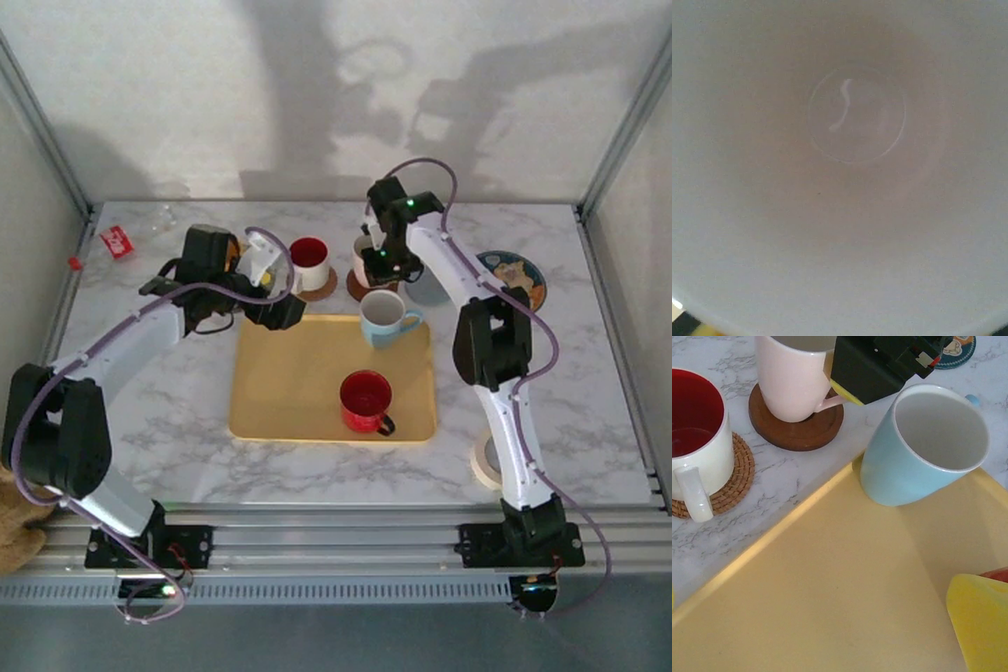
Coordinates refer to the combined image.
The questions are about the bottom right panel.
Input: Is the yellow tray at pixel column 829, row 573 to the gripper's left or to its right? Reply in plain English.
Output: For alignment with the yellow tray at pixel column 829, row 573, the direction of travel is right.
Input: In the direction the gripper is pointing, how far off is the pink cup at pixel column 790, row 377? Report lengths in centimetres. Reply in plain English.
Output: The approach-axis offset between the TCP and the pink cup at pixel column 790, row 377 is 18.5 centimetres.
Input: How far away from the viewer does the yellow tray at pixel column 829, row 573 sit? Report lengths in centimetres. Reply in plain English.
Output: Relative to the camera, the yellow tray at pixel column 829, row 573 sits at a depth of 25.7 centimetres.
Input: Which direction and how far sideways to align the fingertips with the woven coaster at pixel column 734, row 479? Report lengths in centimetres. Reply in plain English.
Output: The side-to-side move that centers the gripper on the woven coaster at pixel column 734, row 479 is 7.6 centimetres to the left.
